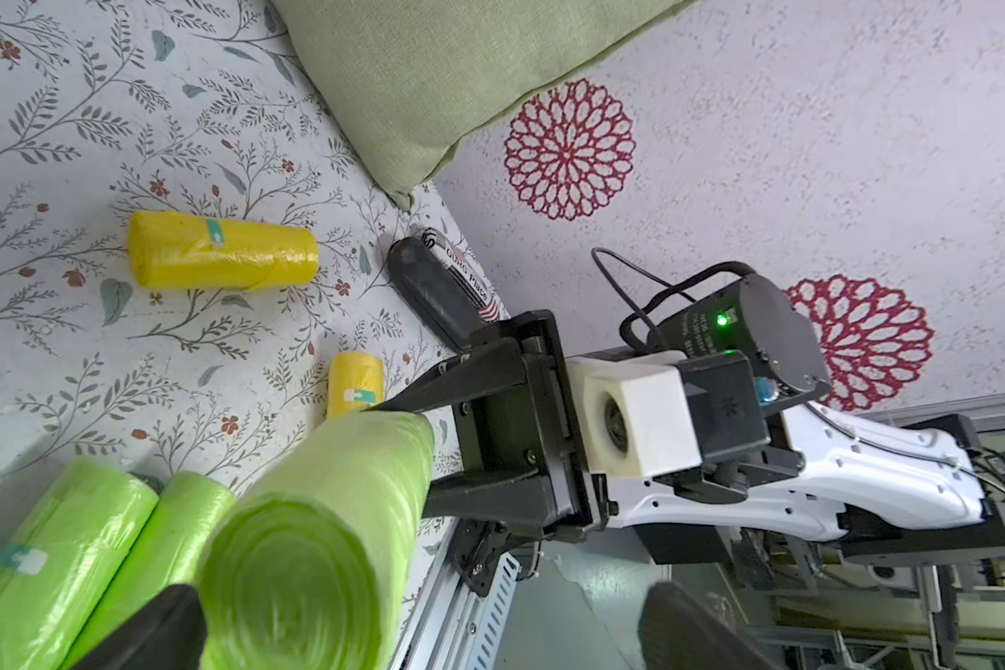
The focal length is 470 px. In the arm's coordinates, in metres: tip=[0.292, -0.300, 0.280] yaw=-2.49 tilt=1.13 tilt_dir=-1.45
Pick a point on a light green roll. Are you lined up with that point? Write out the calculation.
Light green roll: at (162, 563)
Where the gripper would land if it went straight down: (104, 586)
Gap right in the image ≈ 0.023 m
Gap up in the image ≈ 0.010 m
Image right, in the arm's axes = (cos(yaw), sin(yaw)) = (cos(-2.49), sin(-2.49)) = (-0.795, -0.606)
Image up, in the arm's axes = (-sin(yaw), cos(yaw)) = (0.606, -0.795)
Move = gap right × image right + gap up × image up = 0.023 × (-0.795, -0.606) + 0.010 × (0.606, -0.795) = (-0.012, -0.022) m
Goal = tip + move = (0.292, -0.300) + (-0.012, -0.022) = (0.280, -0.322) m
Length of the move = √((-0.012)² + (-0.022)²) = 0.025 m
Lined up (within 0.02 m)? 0.025 ≥ 0.02, so no
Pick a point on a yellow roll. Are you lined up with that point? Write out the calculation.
Yellow roll: at (189, 252)
Where the gripper would land if it went straight down: (104, 586)
Gap right in the image ≈ 0.004 m
Gap up in the image ≈ 0.196 m
Image right, in the arm's axes = (cos(yaw), sin(yaw)) = (cos(-2.49), sin(-2.49)) = (-0.795, -0.606)
Image up, in the arm's axes = (-sin(yaw), cos(yaw)) = (0.606, -0.795)
Move = gap right × image right + gap up × image up = 0.004 × (-0.795, -0.606) + 0.196 × (0.606, -0.795) = (0.116, -0.158) m
Goal = tip + move = (0.292, -0.300) + (0.116, -0.158) = (0.408, -0.458) m
Length of the move = √(0.116² + (-0.158)²) = 0.196 m
Lined up (within 0.02 m)? 0.196 ≥ 0.02, so no
